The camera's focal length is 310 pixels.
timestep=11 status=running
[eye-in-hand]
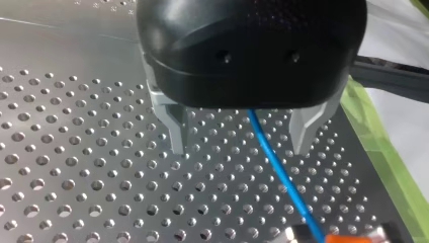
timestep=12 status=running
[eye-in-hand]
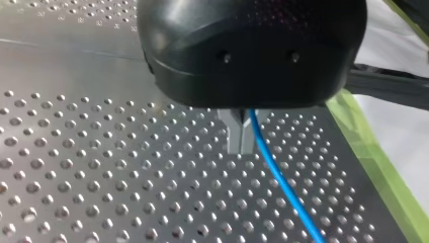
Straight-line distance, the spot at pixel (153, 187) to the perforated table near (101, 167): 0.044 m.
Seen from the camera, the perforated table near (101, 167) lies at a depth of 0.247 m.
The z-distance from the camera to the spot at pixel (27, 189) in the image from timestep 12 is 0.219 m.
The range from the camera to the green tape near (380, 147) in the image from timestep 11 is 0.366 m.
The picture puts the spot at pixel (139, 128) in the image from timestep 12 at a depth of 0.284 m.
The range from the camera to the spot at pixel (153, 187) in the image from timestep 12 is 0.250 m.
